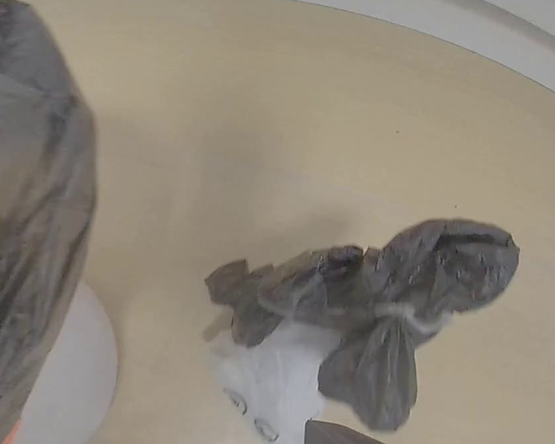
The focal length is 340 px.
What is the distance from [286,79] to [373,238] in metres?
0.19

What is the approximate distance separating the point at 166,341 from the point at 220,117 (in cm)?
22.7

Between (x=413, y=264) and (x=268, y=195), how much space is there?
188 mm

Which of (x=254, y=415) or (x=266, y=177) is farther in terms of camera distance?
(x=266, y=177)

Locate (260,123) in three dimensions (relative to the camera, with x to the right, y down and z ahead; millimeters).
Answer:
(-14, -99, 353)

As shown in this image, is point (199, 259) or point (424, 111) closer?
point (199, 259)

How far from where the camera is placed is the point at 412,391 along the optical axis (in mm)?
137

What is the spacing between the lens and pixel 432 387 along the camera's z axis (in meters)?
0.29

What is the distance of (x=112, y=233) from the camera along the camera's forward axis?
0.951ft

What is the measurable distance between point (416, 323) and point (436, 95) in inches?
13.59

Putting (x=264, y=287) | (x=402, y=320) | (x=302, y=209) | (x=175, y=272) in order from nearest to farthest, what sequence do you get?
(x=402, y=320) → (x=264, y=287) → (x=175, y=272) → (x=302, y=209)

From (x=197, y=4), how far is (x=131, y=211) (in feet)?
0.99

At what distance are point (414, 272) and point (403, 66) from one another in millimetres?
338

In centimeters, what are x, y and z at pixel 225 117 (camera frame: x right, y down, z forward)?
(-4.9, -10.8, 35.1)

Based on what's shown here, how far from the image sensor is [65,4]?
40.5cm

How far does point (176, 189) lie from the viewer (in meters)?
0.32

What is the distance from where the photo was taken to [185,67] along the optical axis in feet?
1.22

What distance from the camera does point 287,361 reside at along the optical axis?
203 millimetres

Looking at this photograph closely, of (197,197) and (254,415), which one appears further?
(197,197)

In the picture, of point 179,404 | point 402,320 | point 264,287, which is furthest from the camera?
point 179,404

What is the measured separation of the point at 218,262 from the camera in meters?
0.30

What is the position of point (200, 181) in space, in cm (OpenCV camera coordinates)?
(-7.0, -3.9, 32.1)

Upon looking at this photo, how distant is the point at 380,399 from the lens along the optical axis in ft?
0.43
